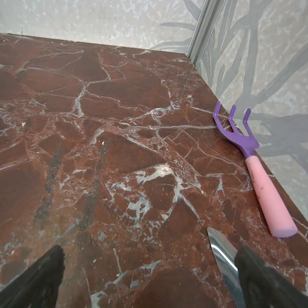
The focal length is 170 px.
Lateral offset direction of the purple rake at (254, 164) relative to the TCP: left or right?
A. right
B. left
A
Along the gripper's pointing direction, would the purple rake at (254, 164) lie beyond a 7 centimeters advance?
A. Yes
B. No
A
